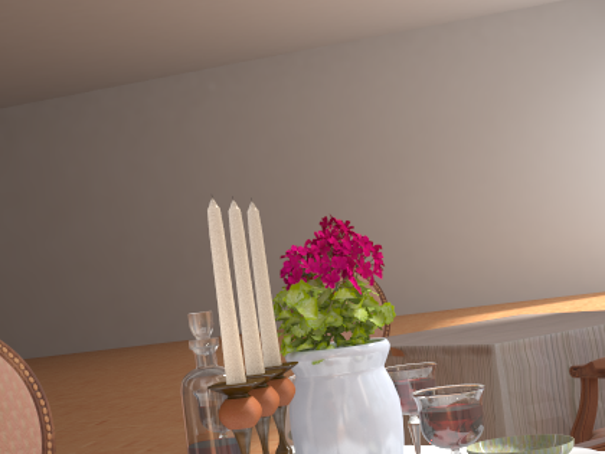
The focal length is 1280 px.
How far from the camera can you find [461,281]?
730 inches

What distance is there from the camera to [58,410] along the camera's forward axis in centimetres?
1032

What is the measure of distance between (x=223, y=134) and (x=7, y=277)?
4.20 meters

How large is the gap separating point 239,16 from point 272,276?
184 inches

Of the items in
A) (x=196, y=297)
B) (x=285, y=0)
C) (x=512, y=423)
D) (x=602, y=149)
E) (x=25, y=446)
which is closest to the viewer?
(x=25, y=446)

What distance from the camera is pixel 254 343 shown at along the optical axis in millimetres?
1072

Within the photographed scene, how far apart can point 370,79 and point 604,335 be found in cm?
1560

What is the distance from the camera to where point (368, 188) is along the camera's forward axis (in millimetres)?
18844

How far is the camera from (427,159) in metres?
18.7

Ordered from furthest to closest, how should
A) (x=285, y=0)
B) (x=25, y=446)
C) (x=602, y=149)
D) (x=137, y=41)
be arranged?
(x=602, y=149) → (x=137, y=41) → (x=285, y=0) → (x=25, y=446)

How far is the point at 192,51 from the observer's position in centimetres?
1766

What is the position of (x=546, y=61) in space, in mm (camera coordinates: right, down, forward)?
(3295, -2238, 18306)

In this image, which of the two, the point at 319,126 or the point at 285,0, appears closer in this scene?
the point at 285,0

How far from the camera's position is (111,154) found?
64.6 ft

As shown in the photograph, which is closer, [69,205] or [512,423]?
[512,423]

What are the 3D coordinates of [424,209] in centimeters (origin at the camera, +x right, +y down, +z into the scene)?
(171, -23, 1867)

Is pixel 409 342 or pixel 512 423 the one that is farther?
pixel 409 342

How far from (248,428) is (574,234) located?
17620 millimetres

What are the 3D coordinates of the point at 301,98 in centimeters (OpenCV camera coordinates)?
(-3, -186, 1905)

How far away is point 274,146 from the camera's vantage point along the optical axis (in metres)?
19.1

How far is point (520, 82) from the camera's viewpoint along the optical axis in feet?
60.3

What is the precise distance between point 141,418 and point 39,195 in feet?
38.2

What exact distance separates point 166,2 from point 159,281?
6.19 m
